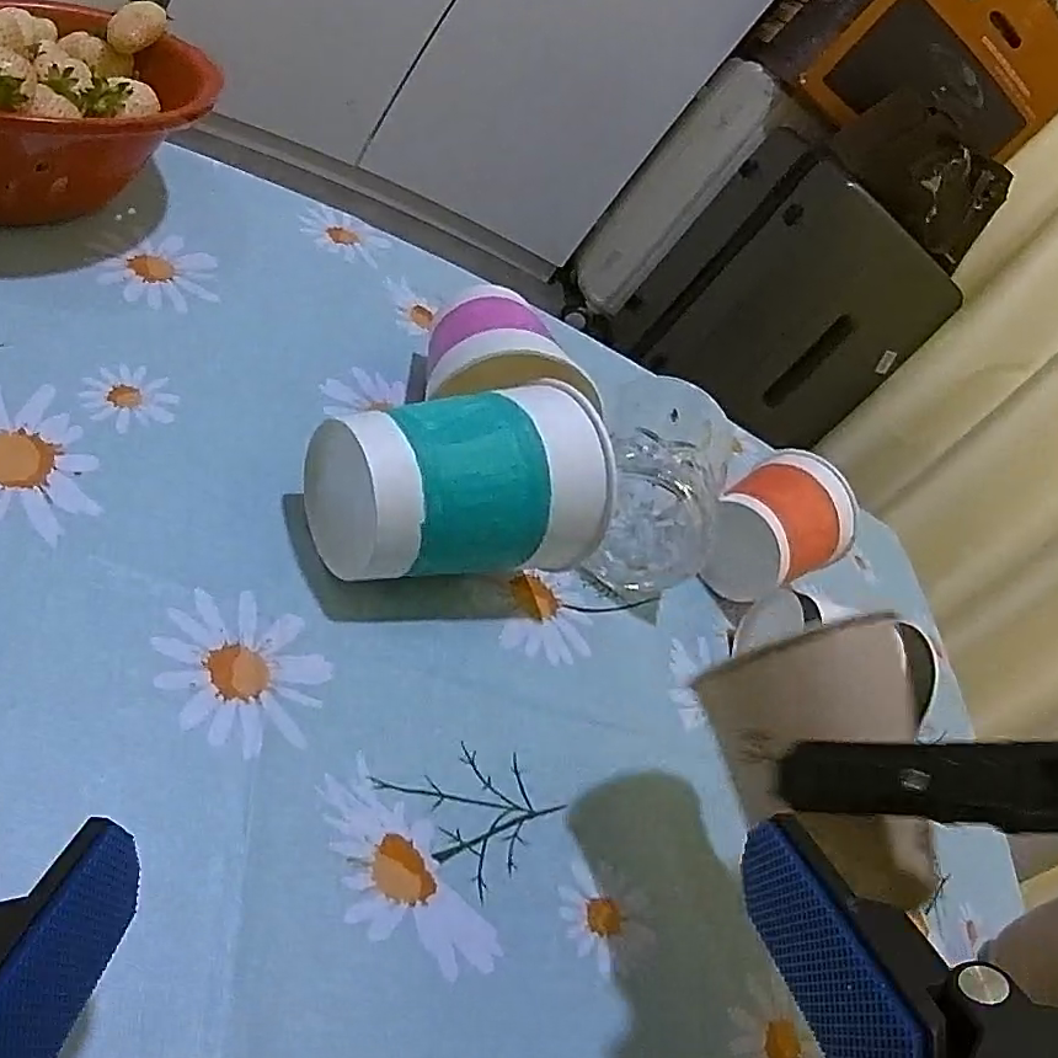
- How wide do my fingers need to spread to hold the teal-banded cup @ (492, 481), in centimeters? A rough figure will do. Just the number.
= 6
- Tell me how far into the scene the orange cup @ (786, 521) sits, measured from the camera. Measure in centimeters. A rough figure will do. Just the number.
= 35
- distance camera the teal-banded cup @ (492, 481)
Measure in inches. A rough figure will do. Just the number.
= 9
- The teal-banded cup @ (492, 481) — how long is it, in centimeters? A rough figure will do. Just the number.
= 11
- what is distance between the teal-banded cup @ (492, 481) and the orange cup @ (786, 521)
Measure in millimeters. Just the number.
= 194
